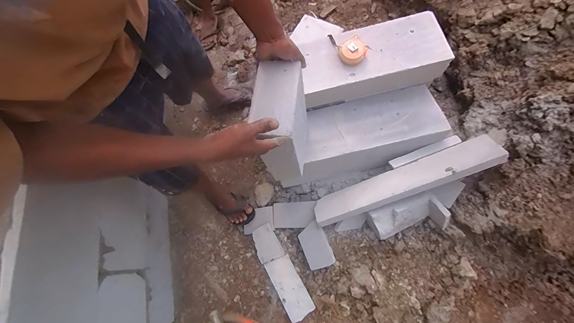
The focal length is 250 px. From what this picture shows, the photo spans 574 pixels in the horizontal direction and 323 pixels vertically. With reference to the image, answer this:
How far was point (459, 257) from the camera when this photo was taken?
907 mm

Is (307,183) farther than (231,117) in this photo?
No

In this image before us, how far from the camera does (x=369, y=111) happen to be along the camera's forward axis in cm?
88.2

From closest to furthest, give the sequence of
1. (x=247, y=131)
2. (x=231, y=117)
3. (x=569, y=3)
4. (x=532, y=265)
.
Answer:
1. (x=247, y=131)
2. (x=569, y=3)
3. (x=532, y=265)
4. (x=231, y=117)

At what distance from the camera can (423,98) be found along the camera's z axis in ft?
2.85

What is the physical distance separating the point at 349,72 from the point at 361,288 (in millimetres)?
765

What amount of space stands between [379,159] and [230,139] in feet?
2.49

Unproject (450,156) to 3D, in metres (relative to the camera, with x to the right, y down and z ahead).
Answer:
(0.544, -0.015, 0.819)

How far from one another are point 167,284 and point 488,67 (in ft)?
4.54

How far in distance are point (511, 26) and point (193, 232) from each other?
4.493 ft

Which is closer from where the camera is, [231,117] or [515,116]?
[515,116]

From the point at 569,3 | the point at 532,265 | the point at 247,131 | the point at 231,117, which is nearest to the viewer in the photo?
the point at 247,131

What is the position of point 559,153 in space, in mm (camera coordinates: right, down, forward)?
(812, -25, 733)

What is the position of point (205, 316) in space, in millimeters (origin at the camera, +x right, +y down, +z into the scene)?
(-319, 603, 959)

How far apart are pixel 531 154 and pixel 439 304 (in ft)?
1.90

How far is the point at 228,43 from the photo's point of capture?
1.51m

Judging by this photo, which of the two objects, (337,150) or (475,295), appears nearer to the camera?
(337,150)

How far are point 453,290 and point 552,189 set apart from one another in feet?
1.53

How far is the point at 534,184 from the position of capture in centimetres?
77.8

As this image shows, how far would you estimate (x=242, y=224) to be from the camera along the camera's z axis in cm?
103.4

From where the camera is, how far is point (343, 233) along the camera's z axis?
94.5 centimetres

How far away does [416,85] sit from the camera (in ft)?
2.90

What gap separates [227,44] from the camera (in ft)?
4.95
